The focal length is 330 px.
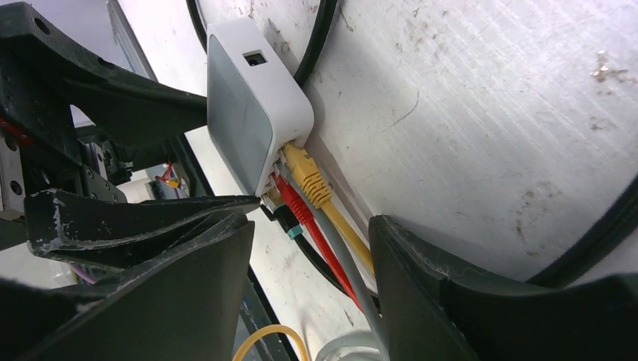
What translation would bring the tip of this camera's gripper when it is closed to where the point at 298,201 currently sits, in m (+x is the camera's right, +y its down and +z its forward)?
(-0.007, -0.007, 0.025)

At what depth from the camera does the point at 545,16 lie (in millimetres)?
77

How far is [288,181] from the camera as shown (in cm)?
17.4

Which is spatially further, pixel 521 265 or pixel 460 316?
pixel 521 265

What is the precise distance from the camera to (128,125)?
208 millimetres

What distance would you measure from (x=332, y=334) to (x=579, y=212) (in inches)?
7.77

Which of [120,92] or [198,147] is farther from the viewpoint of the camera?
[198,147]

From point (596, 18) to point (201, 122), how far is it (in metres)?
0.22

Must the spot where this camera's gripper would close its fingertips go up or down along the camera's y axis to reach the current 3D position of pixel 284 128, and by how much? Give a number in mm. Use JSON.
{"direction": "up", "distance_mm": 41}

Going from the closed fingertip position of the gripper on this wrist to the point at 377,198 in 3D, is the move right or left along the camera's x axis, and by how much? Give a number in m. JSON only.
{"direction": "right", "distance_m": 0.031}

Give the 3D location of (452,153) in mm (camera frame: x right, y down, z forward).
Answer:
(46, -9, 109)

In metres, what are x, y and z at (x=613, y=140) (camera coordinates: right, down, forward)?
(0.068, -0.009, 0.074)

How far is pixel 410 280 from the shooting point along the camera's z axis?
88 mm

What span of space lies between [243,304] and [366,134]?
0.38 meters

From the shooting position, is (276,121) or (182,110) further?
(182,110)

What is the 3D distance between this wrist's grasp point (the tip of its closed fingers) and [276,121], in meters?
0.05

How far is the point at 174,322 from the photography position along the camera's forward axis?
69mm

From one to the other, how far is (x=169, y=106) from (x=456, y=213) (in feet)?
0.59

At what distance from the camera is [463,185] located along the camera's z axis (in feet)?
0.36

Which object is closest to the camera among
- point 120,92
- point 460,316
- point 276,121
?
point 460,316

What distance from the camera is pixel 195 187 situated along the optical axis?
0.46 metres

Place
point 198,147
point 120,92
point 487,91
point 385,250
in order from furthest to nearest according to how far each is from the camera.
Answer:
point 198,147
point 120,92
point 385,250
point 487,91

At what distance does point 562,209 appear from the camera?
3.42 inches

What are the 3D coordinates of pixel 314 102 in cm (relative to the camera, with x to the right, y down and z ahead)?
(-0.1, -3.9, 16.6)

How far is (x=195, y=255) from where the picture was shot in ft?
0.30

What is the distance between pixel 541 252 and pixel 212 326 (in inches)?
3.87

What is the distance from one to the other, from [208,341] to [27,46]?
5.99 inches
